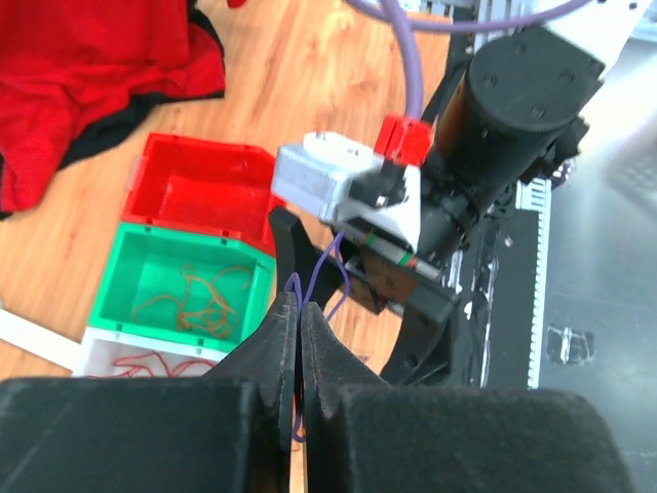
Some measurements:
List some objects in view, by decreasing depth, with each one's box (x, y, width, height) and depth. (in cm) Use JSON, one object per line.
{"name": "red plastic bin", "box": [122, 134, 162, 123], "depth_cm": 60.1}
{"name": "green plastic bin", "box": [89, 223, 186, 129], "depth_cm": 55.7}
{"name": "orange string", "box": [131, 264, 119, 75], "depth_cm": 54.5}
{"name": "red string", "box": [89, 351, 126, 27], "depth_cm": 52.5}
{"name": "white plastic bin", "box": [72, 328, 153, 50], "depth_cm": 48.2}

